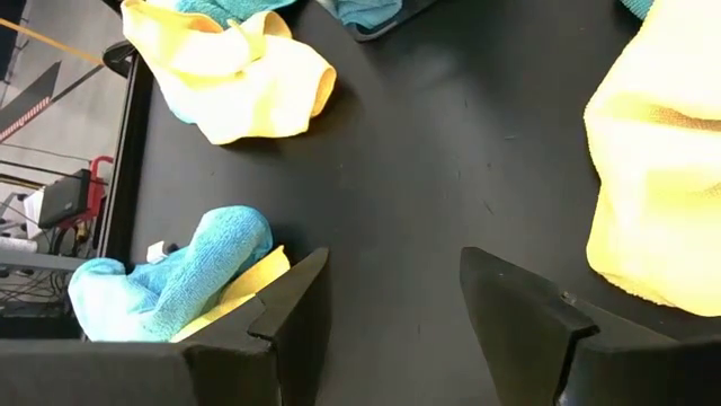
**With respect to the blue towel at (133, 308), is the cloth at (246, 82) on the right or the left as seen in the photo? Answer in JSON.**
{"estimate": "right"}

**is the yellow towel at (272, 266) on the left of the claw? Answer in JSON.**
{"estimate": true}

**Should the gripper move down or up in the image to line up with the blue towel at (133, 308)? Answer in JSON.**
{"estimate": "down"}

**On the screen, to get to the yellow towel at (272, 266), which vertical direction does the cloth at (246, 82) need to take? Answer in JSON.**
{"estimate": "down"}

